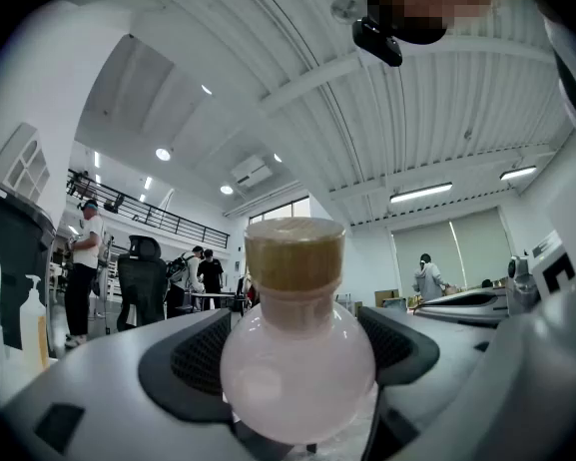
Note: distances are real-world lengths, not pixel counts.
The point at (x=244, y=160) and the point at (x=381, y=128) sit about 5.41 metres from each other.
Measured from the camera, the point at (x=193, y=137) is 4.55 metres away.
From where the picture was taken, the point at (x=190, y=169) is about 5.81 metres away.
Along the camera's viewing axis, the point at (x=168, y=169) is 5.10 metres out.
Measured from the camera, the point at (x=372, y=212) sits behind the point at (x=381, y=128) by 2.12 metres.
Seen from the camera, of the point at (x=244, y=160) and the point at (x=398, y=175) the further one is the point at (x=244, y=160).
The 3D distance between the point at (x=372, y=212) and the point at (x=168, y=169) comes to 7.48 metres.
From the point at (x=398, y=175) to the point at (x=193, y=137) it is 6.33 metres.
